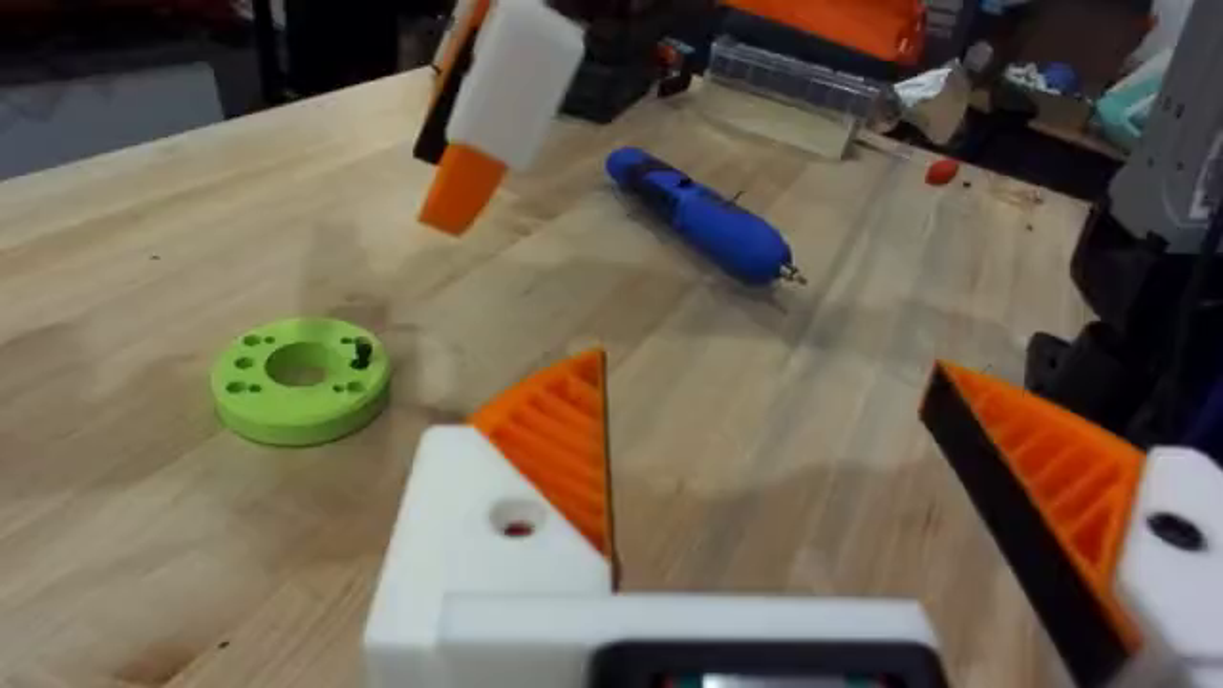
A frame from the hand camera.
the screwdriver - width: 4 cm
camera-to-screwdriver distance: 57 cm
